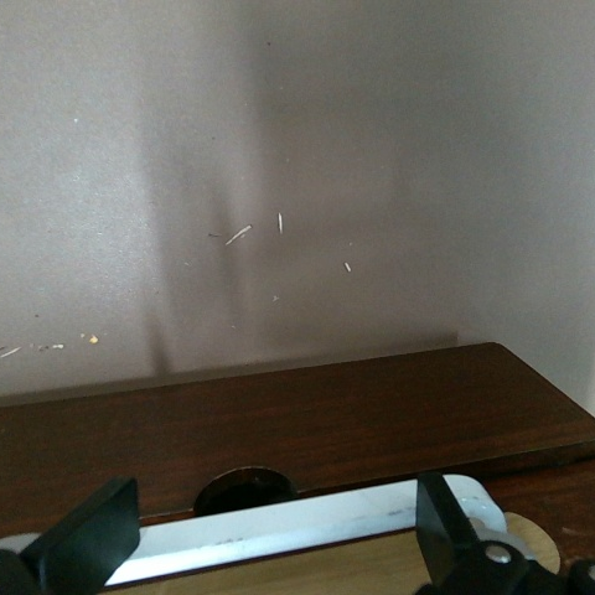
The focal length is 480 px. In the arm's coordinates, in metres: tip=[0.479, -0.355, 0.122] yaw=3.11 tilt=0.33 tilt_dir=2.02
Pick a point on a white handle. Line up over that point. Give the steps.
White handle: at (301, 522)
Spot straight below the gripper: (274, 484)
Error right in the image: about 0.007 m
Error up in the image: about 0.002 m
Image right, in the arm's axes = (cos(yaw), sin(yaw)) = (cos(3.11), sin(3.11)) = (-1.000, 0.032)
Image up, in the arm's axes = (-sin(yaw), cos(yaw)) = (-0.032, -1.000)
Move = error right * image right + error up * image up = 0.007 * (-1.000, 0.032) + 0.002 * (-0.032, -1.000) = (-0.007, -0.002) m
New position = tip + move = (0.479, -0.355) + (-0.007, -0.002) = (0.472, -0.357) m
Distance to move = sqrt((-0.007)^2 + (-0.002)^2) = 0.007 m
Lined up before moving (within 0.02 m)? 0.007 < 0.02, so yes
